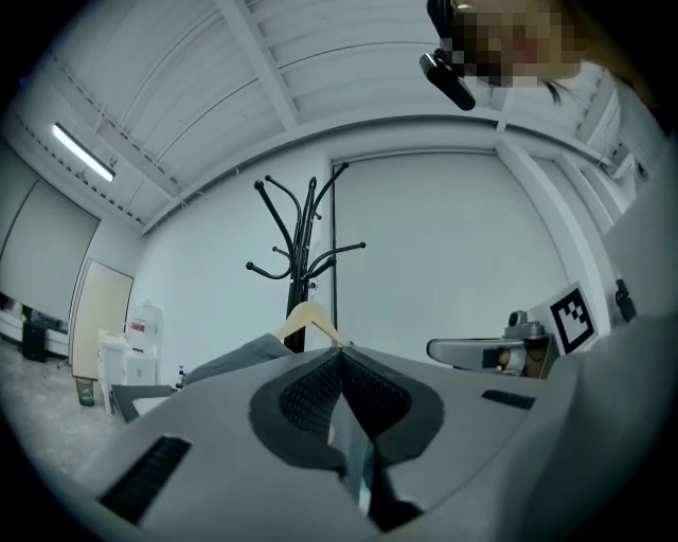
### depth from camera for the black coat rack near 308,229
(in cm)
46.9 cm.

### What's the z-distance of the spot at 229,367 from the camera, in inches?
7.3 in.

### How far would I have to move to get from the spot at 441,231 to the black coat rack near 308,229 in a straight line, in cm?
78.5 cm.

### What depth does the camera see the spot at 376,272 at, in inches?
33.4 in.

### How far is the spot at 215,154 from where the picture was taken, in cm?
128.5 cm.

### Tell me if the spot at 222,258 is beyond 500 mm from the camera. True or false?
True.

